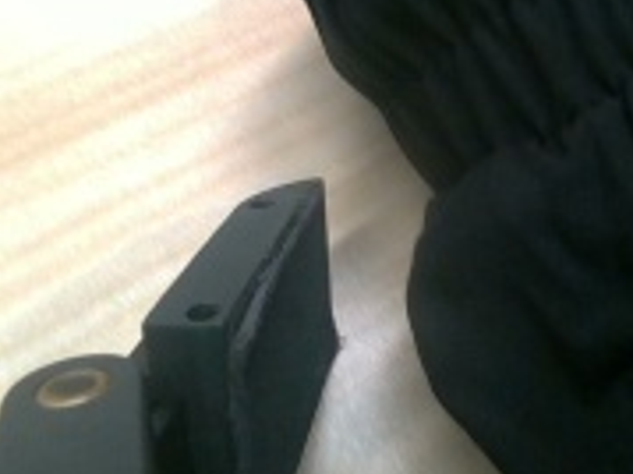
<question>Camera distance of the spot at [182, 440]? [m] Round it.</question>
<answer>Close to 0.08m.</answer>
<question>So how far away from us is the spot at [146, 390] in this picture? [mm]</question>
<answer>About 75mm.</answer>
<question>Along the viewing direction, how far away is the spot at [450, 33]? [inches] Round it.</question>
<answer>It's roughly 4in from the lens.</answer>
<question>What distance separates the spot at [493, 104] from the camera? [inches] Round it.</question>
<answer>Looks like 5in.</answer>
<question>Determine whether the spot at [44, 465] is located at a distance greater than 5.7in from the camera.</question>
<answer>Nope.</answer>
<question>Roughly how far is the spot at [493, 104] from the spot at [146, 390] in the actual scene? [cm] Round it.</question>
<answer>Roughly 7cm in a straight line.</answer>
